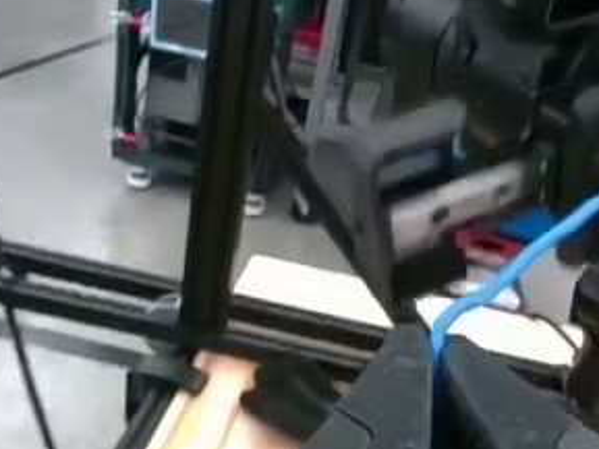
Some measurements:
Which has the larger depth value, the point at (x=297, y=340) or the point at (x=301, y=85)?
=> the point at (x=301, y=85)
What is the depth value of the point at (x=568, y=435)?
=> approx. 7 centimeters
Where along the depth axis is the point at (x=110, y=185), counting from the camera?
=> approx. 255 centimeters
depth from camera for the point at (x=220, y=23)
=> approx. 48 centimeters
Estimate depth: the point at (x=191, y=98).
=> approx. 247 centimeters
